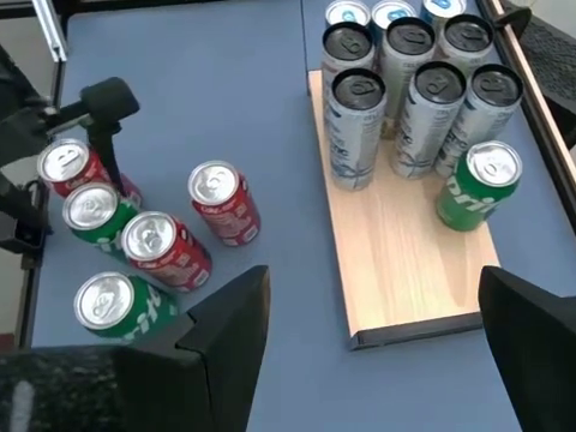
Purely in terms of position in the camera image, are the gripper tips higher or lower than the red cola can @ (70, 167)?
Lower.
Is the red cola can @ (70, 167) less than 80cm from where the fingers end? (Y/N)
Y.
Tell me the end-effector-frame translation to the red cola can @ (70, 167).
Left 30.9cm, down 4.0cm, forward 31.8cm.
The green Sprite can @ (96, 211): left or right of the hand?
Left.
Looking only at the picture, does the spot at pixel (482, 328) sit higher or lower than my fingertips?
Lower.
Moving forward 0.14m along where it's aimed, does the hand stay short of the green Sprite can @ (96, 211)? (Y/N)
Y.
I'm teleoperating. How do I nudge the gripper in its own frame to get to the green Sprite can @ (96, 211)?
Left 26.8cm, down 7.9cm, forward 28.3cm.
